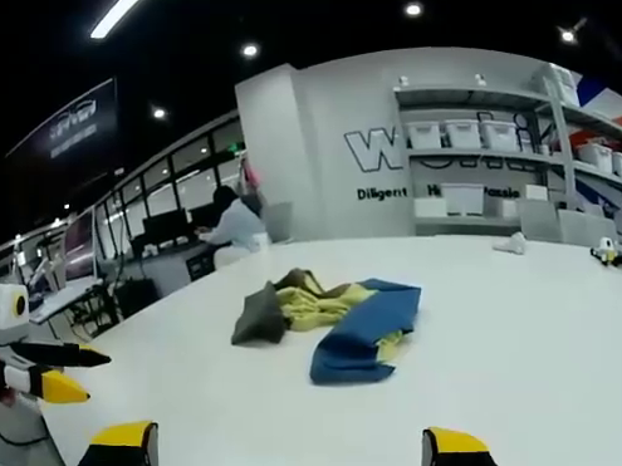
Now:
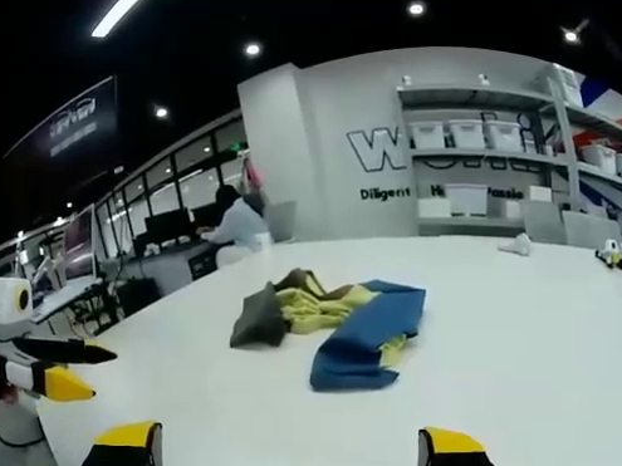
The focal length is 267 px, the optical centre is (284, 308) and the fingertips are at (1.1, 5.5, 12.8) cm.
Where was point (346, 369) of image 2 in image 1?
[345, 364]
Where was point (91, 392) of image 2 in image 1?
[85, 395]
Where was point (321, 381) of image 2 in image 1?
[320, 375]
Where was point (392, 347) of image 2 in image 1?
[389, 342]
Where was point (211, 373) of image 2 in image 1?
[211, 371]
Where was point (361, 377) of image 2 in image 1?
[359, 371]
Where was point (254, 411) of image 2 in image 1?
[256, 405]
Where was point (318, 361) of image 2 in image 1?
[318, 356]
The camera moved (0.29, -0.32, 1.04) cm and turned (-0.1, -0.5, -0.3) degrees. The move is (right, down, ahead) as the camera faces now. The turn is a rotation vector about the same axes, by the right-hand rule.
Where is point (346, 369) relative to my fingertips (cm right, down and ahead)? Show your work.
Match in image 1: (345, 364)
Lens distortion: small
With the camera's turn undone = (345, 364) rotated by (0.1, 0.5, 0.3) degrees = (347, 364)
Shift in y = 364 - 369 = -5 px, too small to triangulate
Estimated depth ≈ 29.1 cm
Right of the camera ≈ 7.0 cm
Down from the camera ≈ 6.9 cm
From the fingertips = (right, down, depth) - fingertips = (7.0, 6.9, 29.1) - (1.1, 5.5, 12.8) = (5.9, 1.4, 16.3) cm
Would the fingertips close on that exact spot? no
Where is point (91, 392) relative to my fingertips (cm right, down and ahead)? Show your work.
Match in image 1: (85, 395)
Lens distortion: too large to triangulate
Estimated depth ≈ 17.9 cm
Right of the camera ≈ -16.9 cm
Down from the camera ≈ 7.4 cm
From the fingertips = (right, down, depth) - fingertips = (-16.9, 7.4, 17.9) - (1.1, 5.5, 12.8) = (-18.0, 1.9, 5.1) cm
Would the fingertips close on that exact spot? no
